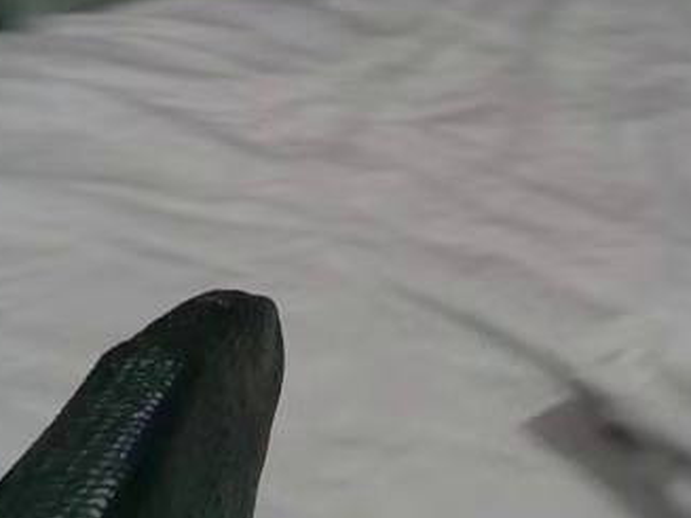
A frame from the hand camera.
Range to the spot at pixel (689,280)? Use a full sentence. From the lens, the spot at pixel (689,280) is about 51cm away.
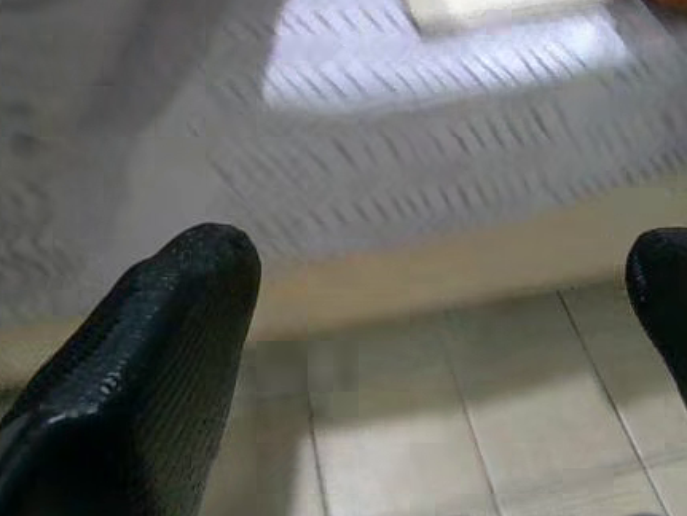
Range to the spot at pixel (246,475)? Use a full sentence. From the lens, the spot at pixel (246,475) is about 78cm away.
